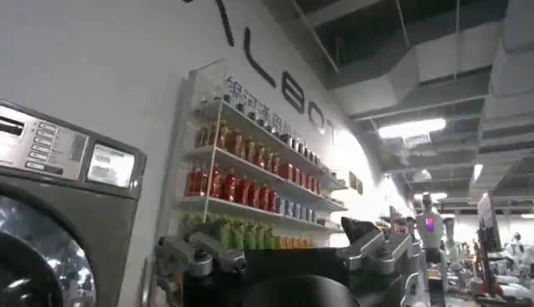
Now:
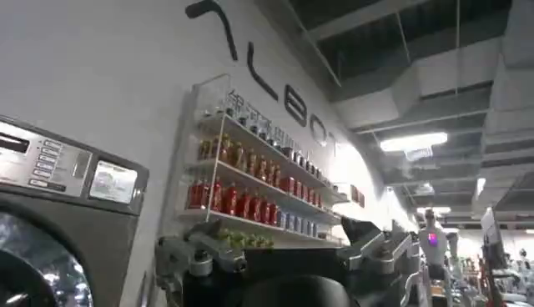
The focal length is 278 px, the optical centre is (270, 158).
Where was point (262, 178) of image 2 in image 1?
[260, 164]
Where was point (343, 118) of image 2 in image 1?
[341, 105]
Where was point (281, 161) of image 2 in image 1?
[280, 148]
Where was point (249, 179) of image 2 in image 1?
[248, 166]
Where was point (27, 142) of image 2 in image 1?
[22, 124]
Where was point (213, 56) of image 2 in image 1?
[209, 41]
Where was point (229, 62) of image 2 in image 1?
[225, 48]
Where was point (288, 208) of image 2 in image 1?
[287, 195]
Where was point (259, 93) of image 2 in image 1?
[257, 79]
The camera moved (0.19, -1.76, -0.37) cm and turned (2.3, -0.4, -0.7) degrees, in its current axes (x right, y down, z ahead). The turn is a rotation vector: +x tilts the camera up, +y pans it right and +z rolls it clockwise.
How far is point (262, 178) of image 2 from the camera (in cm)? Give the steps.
Match in image 1: (260, 164)
Lens distortion: small
With the camera's turn undone = (260, 164) rotated by (-2.3, 0.4, 0.7) degrees = (262, 175)
Disparity in y = 175 - 178 = -3 px, too small to triangulate
Depth by eye ~ 225.8 cm
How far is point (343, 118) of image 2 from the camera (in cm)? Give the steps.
Match in image 1: (341, 105)
Lens distortion: small
With the camera's turn undone = (341, 105) rotated by (-2.3, 0.4, 0.7) degrees = (343, 117)
Disparity in y = 117 - 118 = -1 px, too small to triangulate
Depth by eye ~ 534.3 cm
